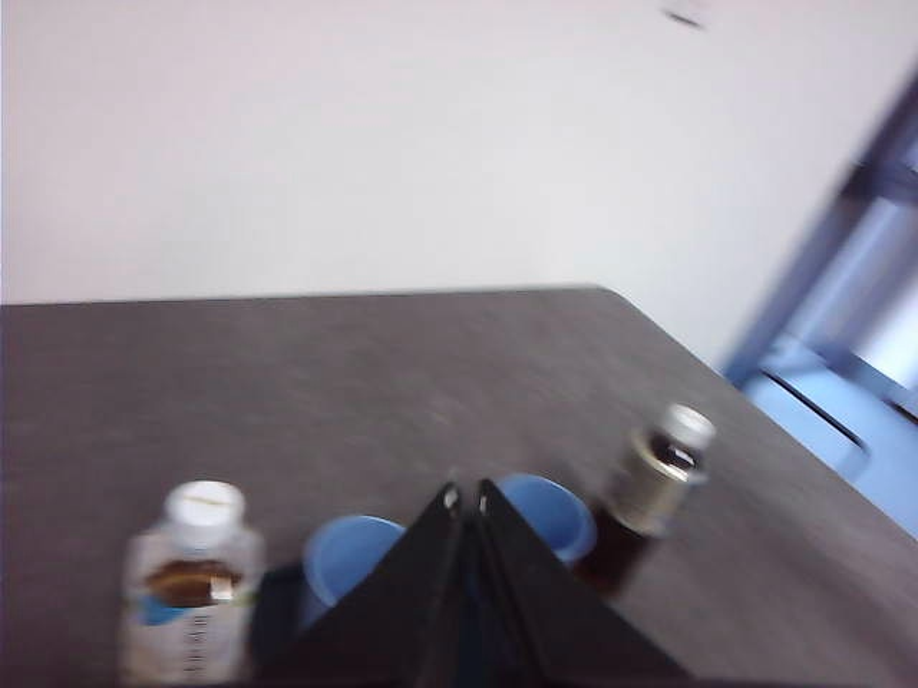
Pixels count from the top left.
Q1. Seen through the back of a slide of this image, which side holds the bottle located at x=195, y=566, right or left?
A1. Right.

Q2. Holding the gripper still, which way must the bottle located at x=195, y=566 be shifted, right or left as the camera sees it, to end up at the gripper?
A2. Right.

